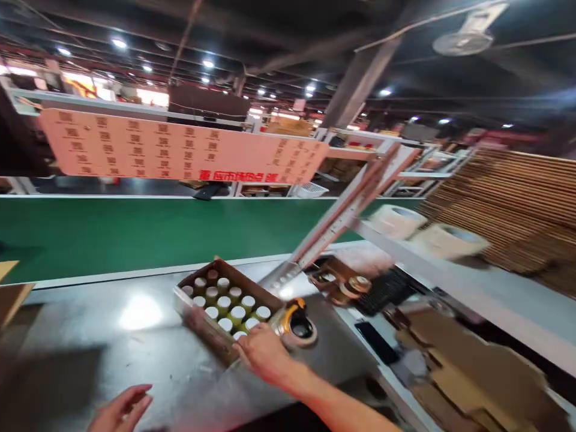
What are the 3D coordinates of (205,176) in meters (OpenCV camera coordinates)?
(-0.201, -0.131, 0.432)

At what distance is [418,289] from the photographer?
56.11 inches

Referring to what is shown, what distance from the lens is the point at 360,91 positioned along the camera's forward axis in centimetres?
330.2

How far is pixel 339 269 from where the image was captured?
1.159m

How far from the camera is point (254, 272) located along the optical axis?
1015mm

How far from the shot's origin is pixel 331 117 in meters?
3.841

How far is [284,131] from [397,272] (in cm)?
146.3

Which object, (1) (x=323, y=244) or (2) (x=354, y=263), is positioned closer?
(1) (x=323, y=244)

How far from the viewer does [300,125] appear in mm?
1536

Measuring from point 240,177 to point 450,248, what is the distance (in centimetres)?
66.3

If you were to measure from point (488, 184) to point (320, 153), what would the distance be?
55.7cm

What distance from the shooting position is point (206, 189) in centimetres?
169.5

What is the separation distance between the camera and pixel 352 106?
340.0 centimetres

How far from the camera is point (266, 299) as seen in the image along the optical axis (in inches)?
23.14

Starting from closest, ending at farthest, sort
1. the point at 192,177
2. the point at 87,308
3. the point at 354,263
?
the point at 192,177
the point at 87,308
the point at 354,263

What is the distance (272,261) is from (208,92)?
138.0 centimetres

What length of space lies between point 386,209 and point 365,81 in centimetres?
360.5

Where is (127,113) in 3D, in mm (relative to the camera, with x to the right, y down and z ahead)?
(-892, -779, 850)

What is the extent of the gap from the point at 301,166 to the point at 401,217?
0.428 metres

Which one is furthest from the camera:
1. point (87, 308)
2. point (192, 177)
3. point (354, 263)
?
point (354, 263)

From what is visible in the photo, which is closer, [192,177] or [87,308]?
[192,177]

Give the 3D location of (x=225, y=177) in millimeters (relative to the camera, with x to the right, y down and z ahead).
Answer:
(-160, -133, 461)
